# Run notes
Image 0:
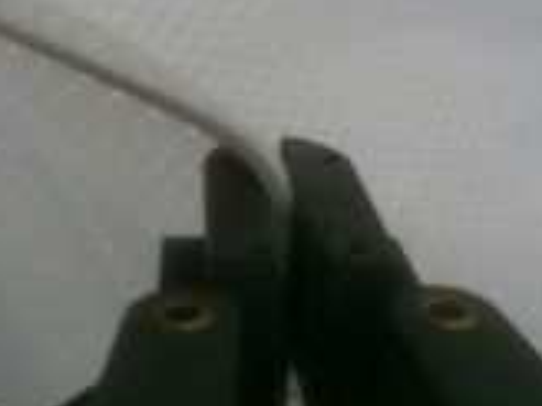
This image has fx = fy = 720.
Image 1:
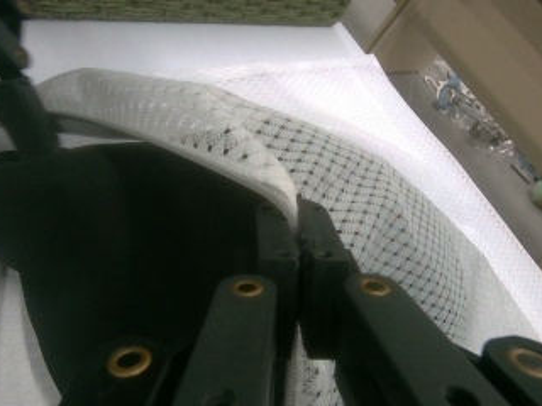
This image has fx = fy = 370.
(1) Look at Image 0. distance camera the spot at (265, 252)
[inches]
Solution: 3.2 inches
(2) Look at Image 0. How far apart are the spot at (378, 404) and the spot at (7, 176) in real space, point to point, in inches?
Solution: 4.8 inches
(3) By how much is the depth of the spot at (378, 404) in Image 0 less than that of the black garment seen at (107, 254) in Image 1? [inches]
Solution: 3.3 inches
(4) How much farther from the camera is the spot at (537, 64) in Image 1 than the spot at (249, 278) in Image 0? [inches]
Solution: 68.3 inches
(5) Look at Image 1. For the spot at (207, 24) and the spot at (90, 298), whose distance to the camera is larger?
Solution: The spot at (207, 24)
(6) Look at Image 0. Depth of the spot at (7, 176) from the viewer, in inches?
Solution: 6.6 inches
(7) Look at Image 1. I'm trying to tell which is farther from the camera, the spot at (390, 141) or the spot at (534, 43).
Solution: The spot at (534, 43)
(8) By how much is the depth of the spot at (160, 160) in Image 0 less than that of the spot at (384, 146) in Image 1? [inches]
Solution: 7.7 inches
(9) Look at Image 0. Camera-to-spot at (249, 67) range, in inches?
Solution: 8.8 inches
